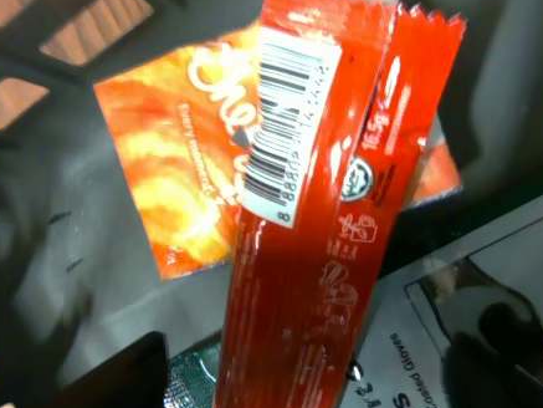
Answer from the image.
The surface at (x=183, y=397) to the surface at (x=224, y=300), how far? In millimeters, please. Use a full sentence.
A string stretched from the surface at (x=183, y=397) to the surface at (x=224, y=300) would measure 31 mm.

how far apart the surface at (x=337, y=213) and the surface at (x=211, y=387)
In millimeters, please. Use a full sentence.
The 3D distance between the surface at (x=337, y=213) and the surface at (x=211, y=387) comes to 75 mm.

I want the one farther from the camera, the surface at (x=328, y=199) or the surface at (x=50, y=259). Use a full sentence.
Seen from the camera, of the surface at (x=328, y=199) and the surface at (x=50, y=259) the further one is the surface at (x=50, y=259).

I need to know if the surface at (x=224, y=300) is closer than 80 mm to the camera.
Nope.

